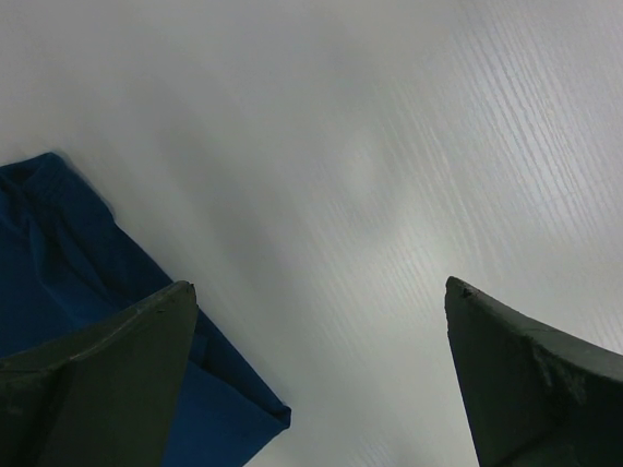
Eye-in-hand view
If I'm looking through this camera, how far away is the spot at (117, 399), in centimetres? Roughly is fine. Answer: Maybe 9 centimetres.
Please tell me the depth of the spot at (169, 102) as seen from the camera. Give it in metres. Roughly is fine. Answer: I'd say 0.23 metres.
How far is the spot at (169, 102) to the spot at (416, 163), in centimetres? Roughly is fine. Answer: Looks like 14 centimetres.
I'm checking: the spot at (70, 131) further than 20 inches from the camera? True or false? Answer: False
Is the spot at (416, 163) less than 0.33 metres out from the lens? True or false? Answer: True
